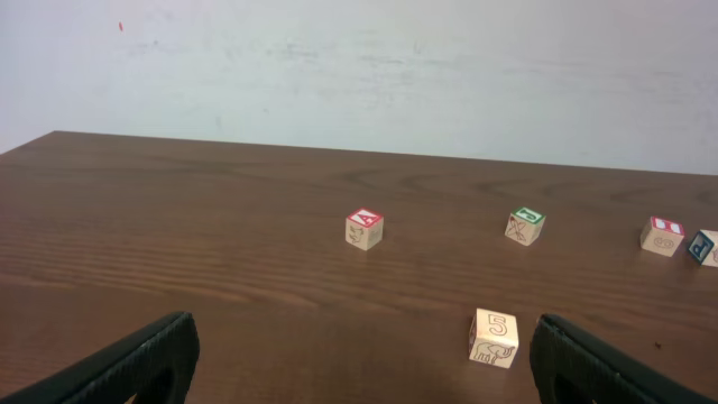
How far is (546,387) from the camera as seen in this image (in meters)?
0.088

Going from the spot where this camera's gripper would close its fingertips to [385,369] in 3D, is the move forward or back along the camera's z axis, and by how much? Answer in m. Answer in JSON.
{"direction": "forward", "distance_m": 0.175}

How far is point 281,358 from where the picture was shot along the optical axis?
0.274 metres

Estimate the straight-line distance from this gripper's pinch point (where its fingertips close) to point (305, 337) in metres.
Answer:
0.215

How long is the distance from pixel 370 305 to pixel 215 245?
0.179m

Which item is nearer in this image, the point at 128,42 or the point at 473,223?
the point at 473,223

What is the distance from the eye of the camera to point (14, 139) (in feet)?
2.163

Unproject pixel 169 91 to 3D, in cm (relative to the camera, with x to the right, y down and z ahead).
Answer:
(-32.5, -18.8, 61.4)

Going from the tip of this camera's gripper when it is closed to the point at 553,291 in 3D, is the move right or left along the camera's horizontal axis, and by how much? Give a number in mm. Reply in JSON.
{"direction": "right", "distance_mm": 187}

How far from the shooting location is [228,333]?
290mm

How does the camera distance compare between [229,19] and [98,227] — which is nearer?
[98,227]

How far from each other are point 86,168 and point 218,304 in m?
0.362

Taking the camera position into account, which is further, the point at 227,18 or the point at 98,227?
the point at 227,18

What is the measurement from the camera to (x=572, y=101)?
0.595 m

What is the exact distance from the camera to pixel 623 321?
32.2 centimetres

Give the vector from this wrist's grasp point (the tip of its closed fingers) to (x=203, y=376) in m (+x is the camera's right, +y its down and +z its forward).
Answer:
(-0.112, 0.090, 0.162)

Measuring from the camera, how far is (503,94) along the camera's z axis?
1.961ft

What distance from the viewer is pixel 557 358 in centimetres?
8.3

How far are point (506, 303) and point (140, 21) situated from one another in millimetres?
652

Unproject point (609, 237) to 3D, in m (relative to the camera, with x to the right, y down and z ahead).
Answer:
(0.299, 0.042, 0.435)

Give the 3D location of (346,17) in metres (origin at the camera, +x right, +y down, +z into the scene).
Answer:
(-0.024, -0.283, 0.555)

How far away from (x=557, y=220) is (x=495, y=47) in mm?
286

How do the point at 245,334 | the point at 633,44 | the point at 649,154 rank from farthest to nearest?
the point at 649,154 > the point at 633,44 > the point at 245,334

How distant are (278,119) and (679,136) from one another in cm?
68.1

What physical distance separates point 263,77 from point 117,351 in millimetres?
592

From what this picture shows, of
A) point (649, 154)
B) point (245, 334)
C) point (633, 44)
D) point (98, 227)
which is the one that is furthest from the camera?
point (649, 154)

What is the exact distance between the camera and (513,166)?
0.599m
